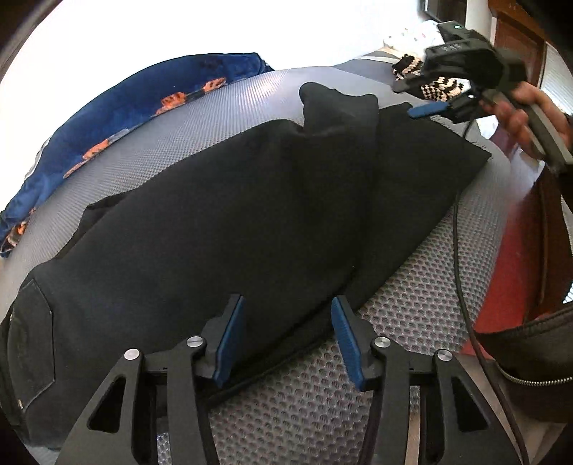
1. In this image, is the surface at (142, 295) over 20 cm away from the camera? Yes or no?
No.
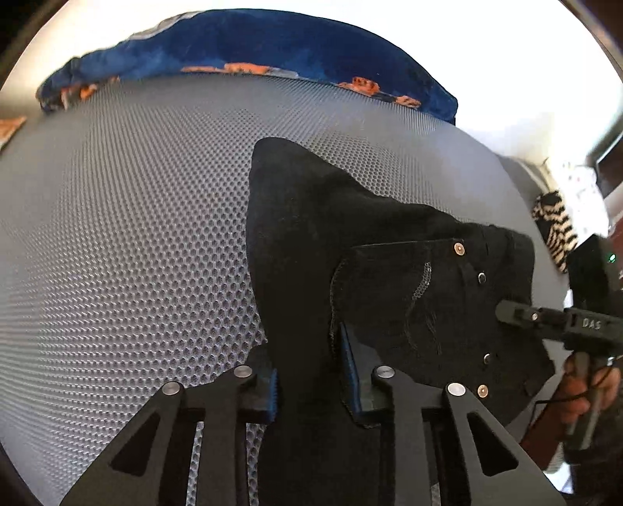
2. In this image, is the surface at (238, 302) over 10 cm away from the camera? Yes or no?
Yes.
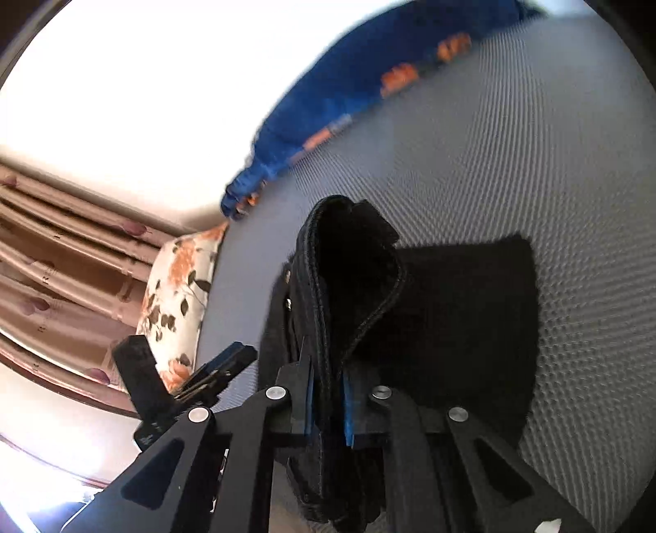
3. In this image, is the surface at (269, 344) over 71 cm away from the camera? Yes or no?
No.
